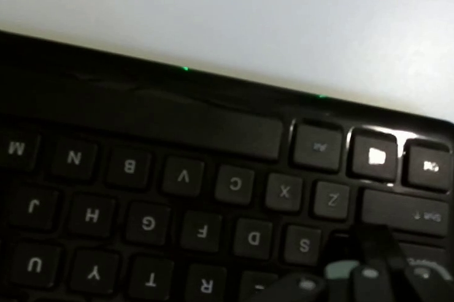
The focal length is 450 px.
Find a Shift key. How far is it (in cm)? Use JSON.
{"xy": [411, 214], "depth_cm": 17.9}
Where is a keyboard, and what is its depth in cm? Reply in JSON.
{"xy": [119, 185], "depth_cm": 16.1}
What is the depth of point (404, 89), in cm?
20.4
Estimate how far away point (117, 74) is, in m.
0.170
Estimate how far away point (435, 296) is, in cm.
11.5
